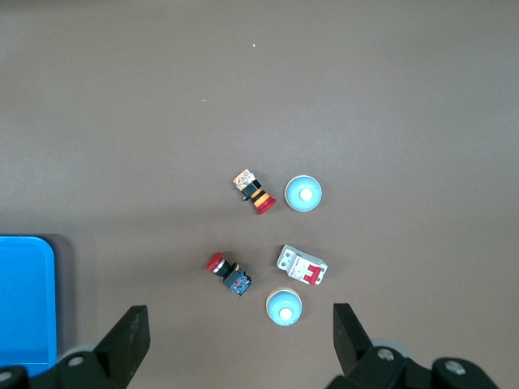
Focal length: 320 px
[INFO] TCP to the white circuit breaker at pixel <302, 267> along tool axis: 13 in
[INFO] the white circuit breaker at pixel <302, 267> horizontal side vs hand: right
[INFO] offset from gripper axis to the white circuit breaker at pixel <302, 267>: 3 in to the right and 4 in down
